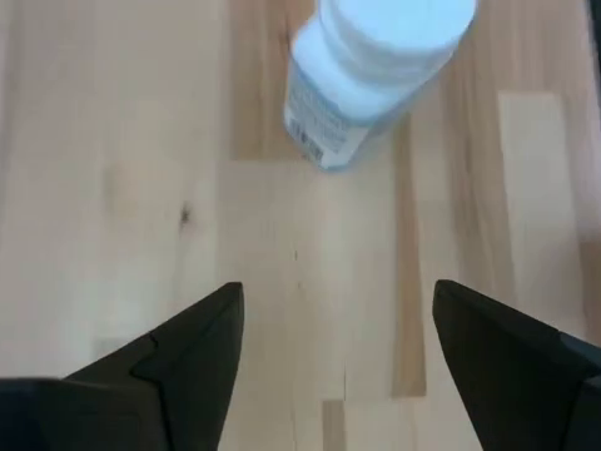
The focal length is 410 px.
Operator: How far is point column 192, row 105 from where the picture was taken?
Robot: Estimated at 17.8 cm.
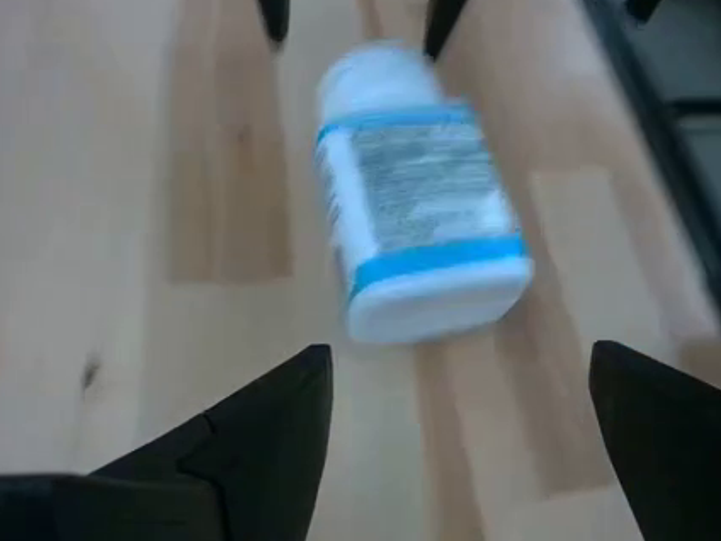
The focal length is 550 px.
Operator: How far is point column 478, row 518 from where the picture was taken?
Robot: Estimated at 14.2 cm.
